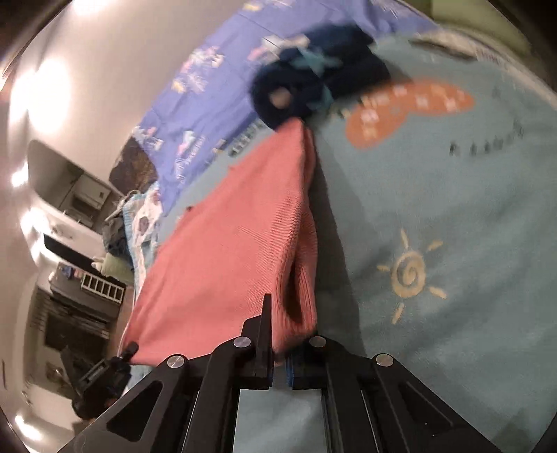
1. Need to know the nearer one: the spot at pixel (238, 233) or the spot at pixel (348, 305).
spot at pixel (348, 305)
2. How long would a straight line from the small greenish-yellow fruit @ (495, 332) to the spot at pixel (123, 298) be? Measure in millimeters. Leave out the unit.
No small greenish-yellow fruit in this image
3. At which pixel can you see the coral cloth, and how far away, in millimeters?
(236, 244), 201mm
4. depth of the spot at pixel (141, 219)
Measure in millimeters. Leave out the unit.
1039
